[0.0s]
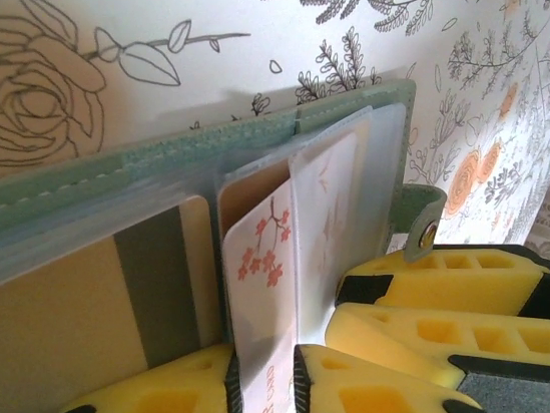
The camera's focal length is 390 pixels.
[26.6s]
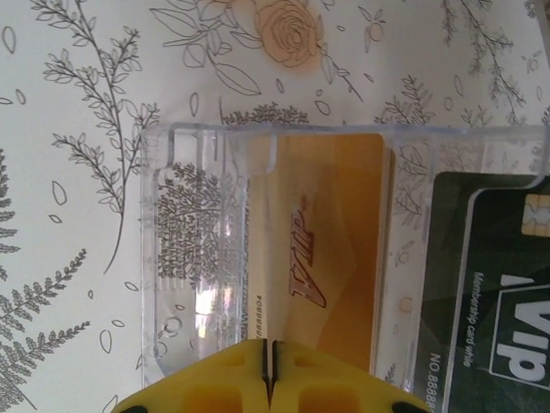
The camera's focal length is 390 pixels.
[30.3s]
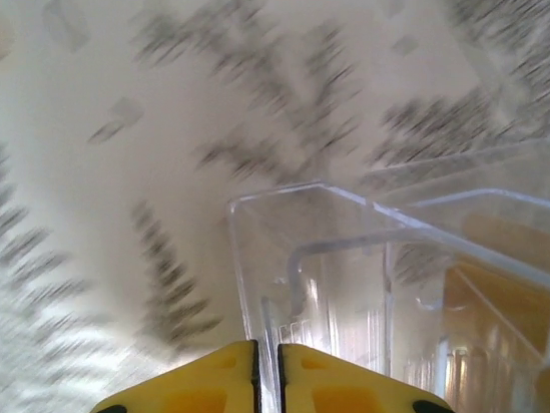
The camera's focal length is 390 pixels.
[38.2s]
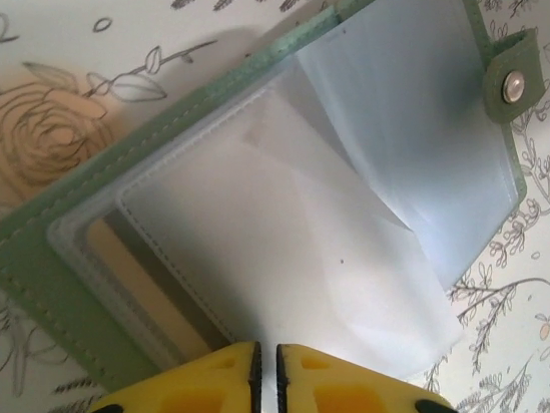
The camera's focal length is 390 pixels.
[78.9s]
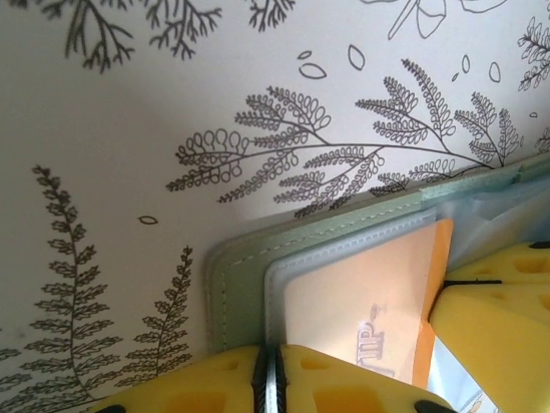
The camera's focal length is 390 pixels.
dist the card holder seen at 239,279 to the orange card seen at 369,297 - 0.039 m
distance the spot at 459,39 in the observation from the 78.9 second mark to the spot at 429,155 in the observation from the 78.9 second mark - 0.027 m
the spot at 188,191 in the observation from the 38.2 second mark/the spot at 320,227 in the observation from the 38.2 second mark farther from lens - the spot at 320,227 in the observation from the 38.2 second mark
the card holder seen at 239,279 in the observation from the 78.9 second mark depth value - 0.079 m
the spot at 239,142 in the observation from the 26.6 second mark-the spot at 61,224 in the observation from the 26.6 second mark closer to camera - the spot at 61,224 in the observation from the 26.6 second mark
